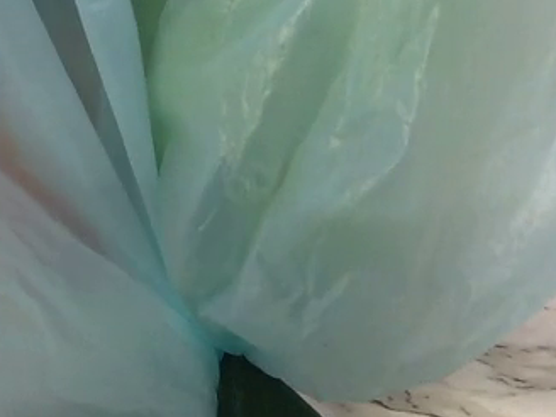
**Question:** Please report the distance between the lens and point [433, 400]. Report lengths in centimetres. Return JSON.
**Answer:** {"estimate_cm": 15.4}

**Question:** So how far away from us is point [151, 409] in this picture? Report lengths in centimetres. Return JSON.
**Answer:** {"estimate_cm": 9.0}

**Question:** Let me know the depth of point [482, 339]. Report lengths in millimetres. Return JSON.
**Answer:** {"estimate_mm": 143}

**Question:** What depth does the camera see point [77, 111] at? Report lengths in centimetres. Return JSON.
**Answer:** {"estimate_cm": 13.3}

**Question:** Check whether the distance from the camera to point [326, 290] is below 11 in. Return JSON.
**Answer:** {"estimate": true}

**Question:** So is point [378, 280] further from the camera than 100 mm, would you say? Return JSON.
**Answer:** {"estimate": true}

